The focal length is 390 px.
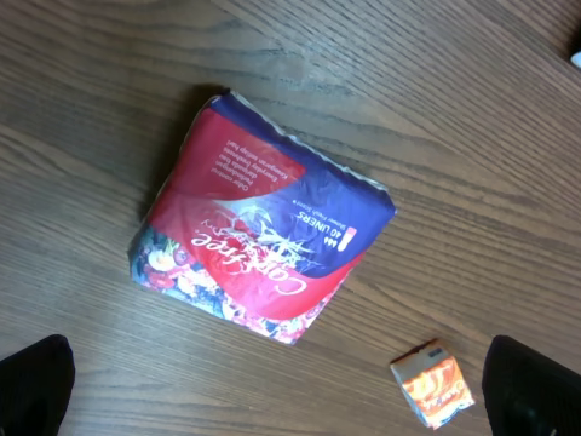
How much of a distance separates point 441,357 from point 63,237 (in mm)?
330

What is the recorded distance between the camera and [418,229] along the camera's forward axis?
319 mm

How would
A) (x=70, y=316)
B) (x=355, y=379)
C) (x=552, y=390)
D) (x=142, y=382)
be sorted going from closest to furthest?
(x=552, y=390) < (x=70, y=316) < (x=142, y=382) < (x=355, y=379)

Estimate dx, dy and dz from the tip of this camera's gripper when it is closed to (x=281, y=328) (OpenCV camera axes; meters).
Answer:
(-0.001, 0.040, 0.169)

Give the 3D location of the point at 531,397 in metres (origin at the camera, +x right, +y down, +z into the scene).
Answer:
(0.045, 0.034, 0.075)

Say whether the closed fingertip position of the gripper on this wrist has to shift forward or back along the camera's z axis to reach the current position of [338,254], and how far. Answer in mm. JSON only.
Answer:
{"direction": "forward", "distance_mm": 146}

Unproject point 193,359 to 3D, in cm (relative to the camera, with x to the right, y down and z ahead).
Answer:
(-8.3, 12.0, 33.0)

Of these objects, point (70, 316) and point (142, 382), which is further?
point (142, 382)

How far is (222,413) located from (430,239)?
0.244 meters

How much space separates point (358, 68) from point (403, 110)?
4.5 cm

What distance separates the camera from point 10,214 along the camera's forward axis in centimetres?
25.6

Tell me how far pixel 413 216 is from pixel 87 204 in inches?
9.49

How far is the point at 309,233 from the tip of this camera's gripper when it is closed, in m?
0.138

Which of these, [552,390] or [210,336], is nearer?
[552,390]

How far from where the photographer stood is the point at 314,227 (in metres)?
0.229

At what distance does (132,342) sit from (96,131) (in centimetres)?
17.0

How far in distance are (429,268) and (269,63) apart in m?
0.210

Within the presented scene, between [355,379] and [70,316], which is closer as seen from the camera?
[70,316]

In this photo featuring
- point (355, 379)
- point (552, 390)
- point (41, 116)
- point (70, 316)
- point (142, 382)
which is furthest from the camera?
point (355, 379)

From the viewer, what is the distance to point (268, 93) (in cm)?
25.7

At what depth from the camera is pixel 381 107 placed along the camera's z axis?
275mm

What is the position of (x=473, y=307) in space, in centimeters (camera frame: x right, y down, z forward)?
(16.5, 8.0, 36.2)

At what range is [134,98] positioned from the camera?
24.3 cm

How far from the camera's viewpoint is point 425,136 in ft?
0.948

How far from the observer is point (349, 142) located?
0.281 metres

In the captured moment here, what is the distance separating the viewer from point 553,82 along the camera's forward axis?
0.954 feet

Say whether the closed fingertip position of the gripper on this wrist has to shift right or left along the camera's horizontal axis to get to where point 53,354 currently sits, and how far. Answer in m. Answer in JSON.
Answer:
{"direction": "left", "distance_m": 0.044}
